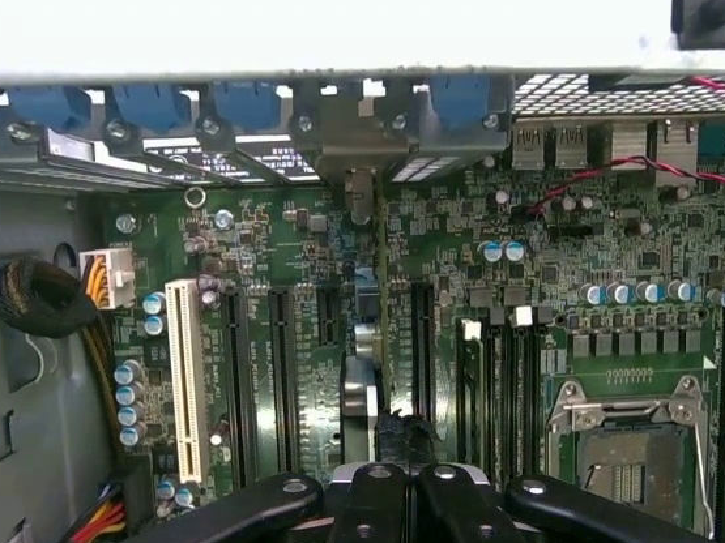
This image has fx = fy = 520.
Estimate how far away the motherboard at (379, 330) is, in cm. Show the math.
True size ~ 27.3 cm
Edge pixels: (114, 334), (724, 327)
Size in pixels = sqrt((724 - 114)**2 + (334 - 327)**2) = 610 px
Depth = focal length * true size / size in pixels = 520 * 27.3 / 610 = 23.3 cm
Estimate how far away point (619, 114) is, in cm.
19.0
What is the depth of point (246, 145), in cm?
11.7
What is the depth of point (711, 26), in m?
0.074
